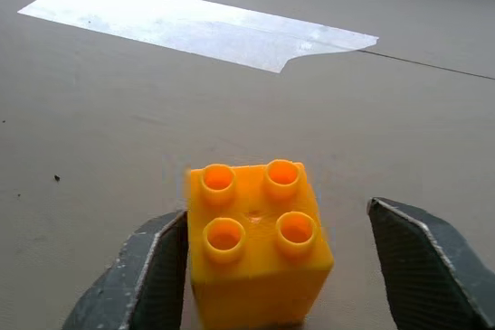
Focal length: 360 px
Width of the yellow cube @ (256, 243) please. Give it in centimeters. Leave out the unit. 3.3
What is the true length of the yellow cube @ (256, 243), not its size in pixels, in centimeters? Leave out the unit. 4.6
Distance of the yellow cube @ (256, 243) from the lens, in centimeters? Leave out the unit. 8.4
